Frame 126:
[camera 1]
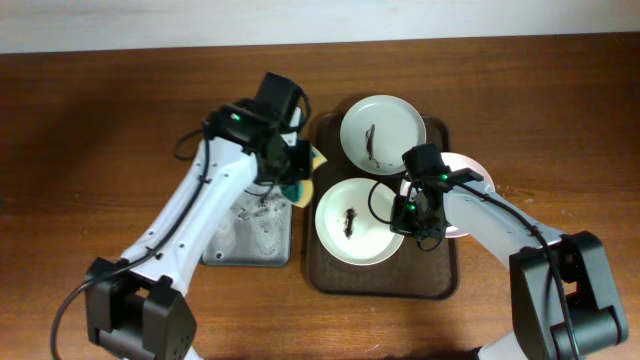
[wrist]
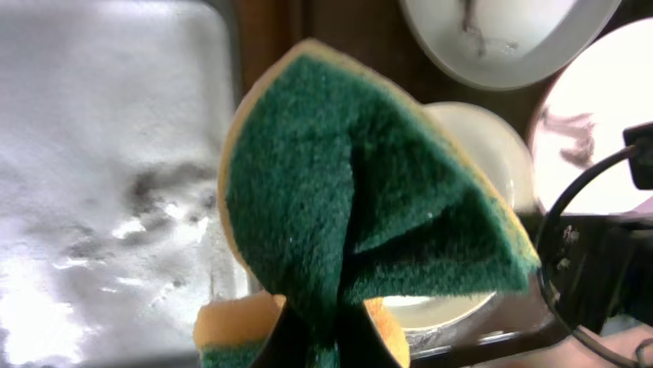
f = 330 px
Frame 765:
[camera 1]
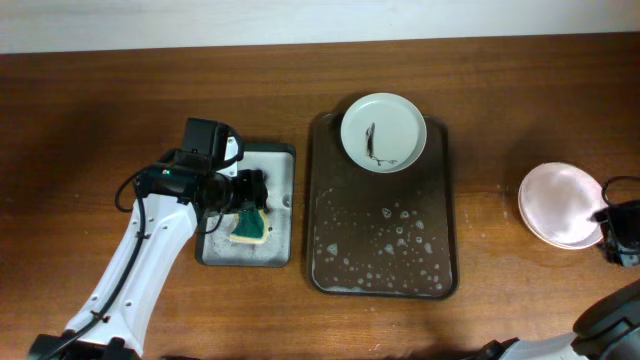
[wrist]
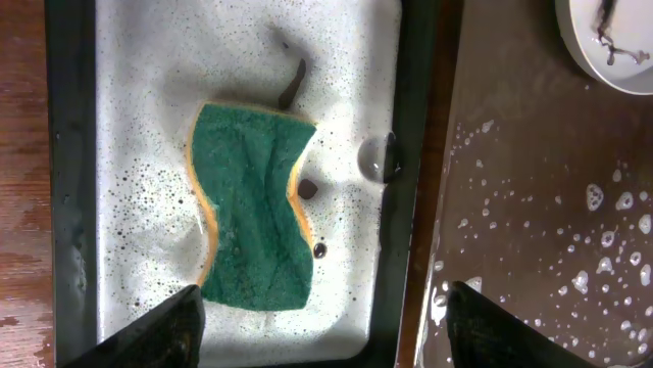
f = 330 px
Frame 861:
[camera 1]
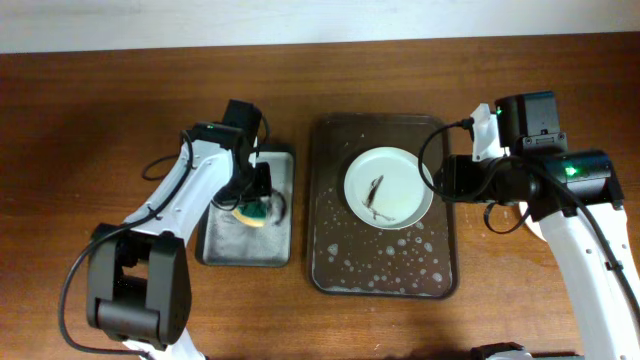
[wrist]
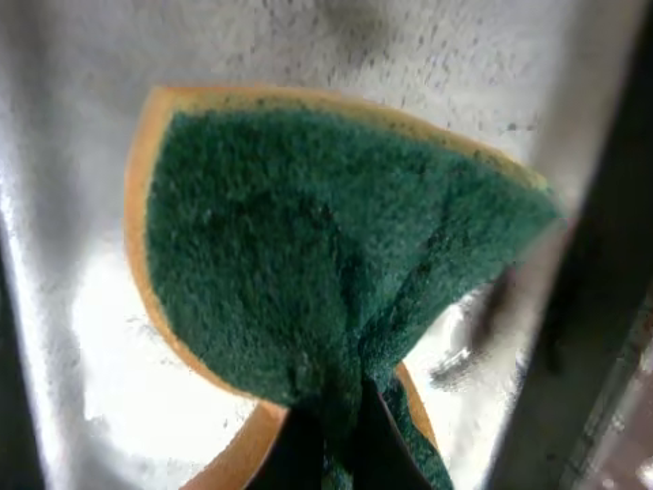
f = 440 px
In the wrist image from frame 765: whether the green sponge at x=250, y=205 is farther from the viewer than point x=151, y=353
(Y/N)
Y
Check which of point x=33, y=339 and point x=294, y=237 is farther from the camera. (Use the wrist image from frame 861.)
point x=33, y=339
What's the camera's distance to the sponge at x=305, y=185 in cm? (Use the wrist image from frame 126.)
8.1 centimeters
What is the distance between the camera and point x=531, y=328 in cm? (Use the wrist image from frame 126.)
34.2 centimeters
